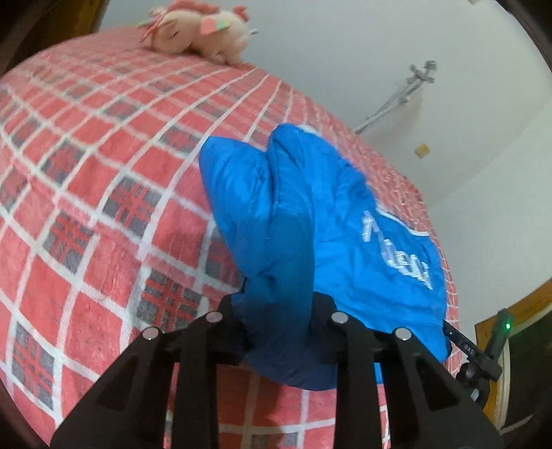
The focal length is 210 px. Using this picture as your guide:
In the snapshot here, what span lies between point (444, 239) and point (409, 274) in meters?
1.41

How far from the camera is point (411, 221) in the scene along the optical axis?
0.54 meters

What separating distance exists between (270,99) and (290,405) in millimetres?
526

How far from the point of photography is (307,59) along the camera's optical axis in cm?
79.7

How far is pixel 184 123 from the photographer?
22.0cm

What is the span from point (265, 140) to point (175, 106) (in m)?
0.14

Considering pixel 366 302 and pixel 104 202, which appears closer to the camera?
pixel 104 202

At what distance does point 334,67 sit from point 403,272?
1042 millimetres

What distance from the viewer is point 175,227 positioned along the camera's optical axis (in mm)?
152

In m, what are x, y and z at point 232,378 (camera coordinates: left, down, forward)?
(0.031, 0.103, 0.116)

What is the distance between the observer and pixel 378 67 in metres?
0.75

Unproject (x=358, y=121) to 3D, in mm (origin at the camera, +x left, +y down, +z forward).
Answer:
(-448, -587, 1003)

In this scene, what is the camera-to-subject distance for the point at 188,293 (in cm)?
13.3

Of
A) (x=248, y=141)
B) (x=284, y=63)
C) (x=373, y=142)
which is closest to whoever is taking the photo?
(x=248, y=141)

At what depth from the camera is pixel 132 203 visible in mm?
138

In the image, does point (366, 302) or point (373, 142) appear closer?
point (366, 302)

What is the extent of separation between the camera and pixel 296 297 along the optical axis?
0.299ft
